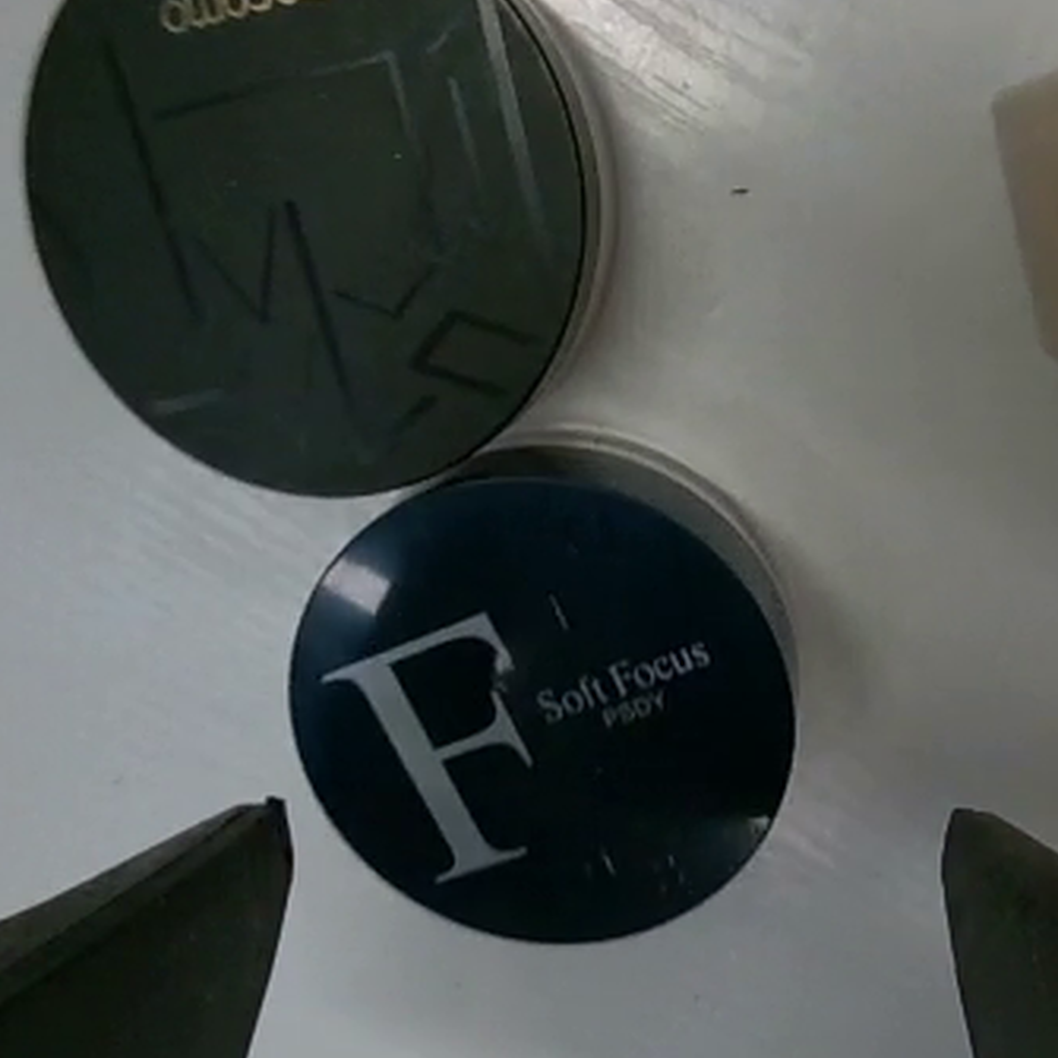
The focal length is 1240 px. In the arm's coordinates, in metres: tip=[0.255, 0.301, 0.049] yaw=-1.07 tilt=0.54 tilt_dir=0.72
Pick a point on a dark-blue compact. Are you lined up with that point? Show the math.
Dark-blue compact: at (547, 702)
Spot straight below the gripper: (611, 830)
Offset right in the picture ≈ -0.008 m
Offset up in the picture ≈ 0.017 m
Picture right, in the arm's axes = (cos(yaw), sin(yaw)) = (cos(-1.07), sin(-1.07)) = (0.480, -0.877)
Picture up, in the arm's axes = (-sin(yaw), cos(yaw)) = (0.877, 0.480)
Move = offset right × picture right + offset up × picture up = -0.008 × (0.480, -0.877) + 0.017 × (0.877, 0.480) = (0.011, 0.015) m
New position = tip + move = (0.255, 0.301) + (0.011, 0.015) = (0.266, 0.316) m
Length of the move = √(0.011² + 0.015²) = 0.019 m
Lined up (within 0.02 m)? 0.019 < 0.02, so yes
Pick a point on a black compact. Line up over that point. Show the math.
Black compact: at (307, 203)
Spot straight below the gripper: (611, 830)
Offset right in the picture ≈ -0.031 m
Offset up in the picture ≈ 0.072 m
Picture right, in the arm's axes = (cos(yaw), sin(yaw)) = (cos(-1.07), sin(-1.07)) = (0.480, -0.877)
Picture up, in the arm's axes = (-sin(yaw), cos(yaw)) = (0.877, 0.480)
Move = offset right × picture right + offset up × picture up = -0.031 × (0.480, -0.877) + 0.072 × (0.877, 0.480) = (0.048, 0.062) m
New position = tip + move = (0.255, 0.301) + (0.048, 0.062) = (0.303, 0.363) m
Length of the move = √(0.048² + 0.062²) = 0.078 m
Lined up already (within 0.02 m)? 0.078 ≥ 0.02, so no
